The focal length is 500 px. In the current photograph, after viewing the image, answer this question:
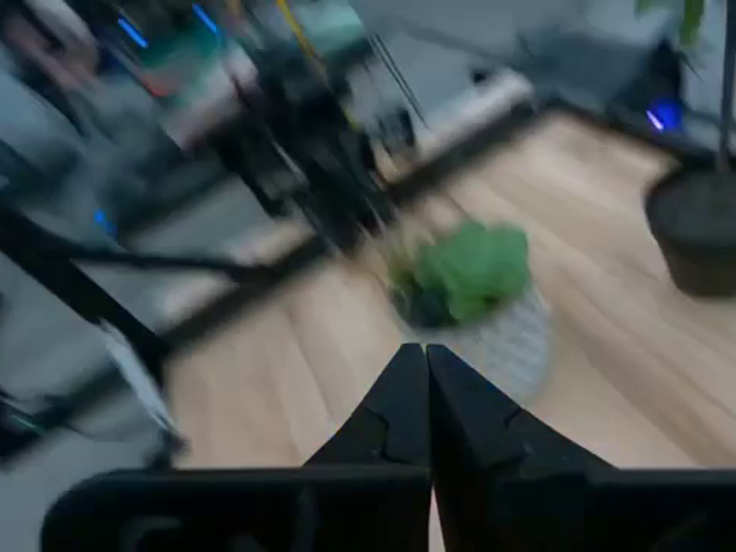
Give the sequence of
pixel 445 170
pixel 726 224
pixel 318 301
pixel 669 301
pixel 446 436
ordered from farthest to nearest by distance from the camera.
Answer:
pixel 445 170
pixel 318 301
pixel 669 301
pixel 726 224
pixel 446 436

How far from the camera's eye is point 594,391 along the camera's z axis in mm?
446

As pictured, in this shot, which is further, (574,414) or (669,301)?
(669,301)

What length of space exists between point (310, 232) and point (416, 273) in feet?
1.360

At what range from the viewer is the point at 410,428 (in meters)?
0.067

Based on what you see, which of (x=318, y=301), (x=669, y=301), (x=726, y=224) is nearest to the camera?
(x=726, y=224)

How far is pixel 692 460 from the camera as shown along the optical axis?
0.376 m

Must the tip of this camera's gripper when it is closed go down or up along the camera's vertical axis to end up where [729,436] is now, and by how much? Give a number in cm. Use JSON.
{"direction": "down", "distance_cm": 10.7}

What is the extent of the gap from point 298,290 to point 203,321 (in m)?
0.157

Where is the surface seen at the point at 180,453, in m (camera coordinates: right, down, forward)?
(-0.230, 0.218, 0.615)

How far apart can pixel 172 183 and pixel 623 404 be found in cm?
98.6

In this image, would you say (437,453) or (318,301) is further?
(318,301)

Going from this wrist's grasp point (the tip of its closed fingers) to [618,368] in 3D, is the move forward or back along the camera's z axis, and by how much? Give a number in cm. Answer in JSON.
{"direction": "forward", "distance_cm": 34.4}

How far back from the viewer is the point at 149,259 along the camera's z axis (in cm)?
66.6

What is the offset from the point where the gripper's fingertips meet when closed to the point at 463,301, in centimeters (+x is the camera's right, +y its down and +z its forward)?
(6.3, 0.1, 28.9)

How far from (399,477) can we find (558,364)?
0.490 meters

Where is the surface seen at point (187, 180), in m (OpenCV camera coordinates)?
(-0.388, -0.207, 1.085)

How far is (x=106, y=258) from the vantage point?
0.643m

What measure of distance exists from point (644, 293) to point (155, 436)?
61.4cm

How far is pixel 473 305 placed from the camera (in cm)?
39.8

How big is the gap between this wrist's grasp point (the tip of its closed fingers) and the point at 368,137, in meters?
0.457

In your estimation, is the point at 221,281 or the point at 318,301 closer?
the point at 318,301

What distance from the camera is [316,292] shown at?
0.726 m

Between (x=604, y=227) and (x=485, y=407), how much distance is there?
580mm

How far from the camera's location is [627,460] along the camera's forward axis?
39.5cm

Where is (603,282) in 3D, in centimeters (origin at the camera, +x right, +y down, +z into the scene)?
(25.6, 0.8, 52.8)

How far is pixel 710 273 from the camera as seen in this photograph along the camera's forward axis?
429 mm
